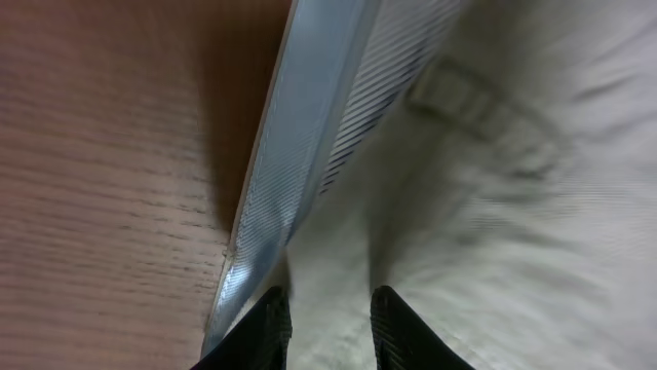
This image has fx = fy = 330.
**What distance is there between point (392,188) and point (498,257) (cm)?**
Point (392,188) and point (498,257) are 4.9 centimeters apart.

**How far is point (361,133) to point (156,223) (cm)?**
The direct distance between point (361,133) and point (156,223) works out to 6.8 centimeters.

**How far do you reckon point (291,43) is from point (18,21) (cm)?**
The Euclidean distance from point (291,43) to point (18,21) measures 6.6 centimeters.

**Looking at this photo, is point (498,257) or point (18,21) farther from where the picture was taken?**
Of point (498,257) and point (18,21), the one with the larger depth is point (498,257).

**What is the distance between the camera and point (361,133) (cm)?**
The image puts point (361,133) at a depth of 10.1 centimeters.

**Give the depth of point (156,223) relative to the camera. [cm]**
From where the picture was taken, point (156,223) is about 10.1 centimeters away.

**Estimate depth: point (422,157). [cm]**
The camera depth at point (422,157) is 10.6 centimeters.

**Give me the depth of point (392,188). [cm]**
From where the picture was taken, point (392,188) is about 10.8 centimeters away.

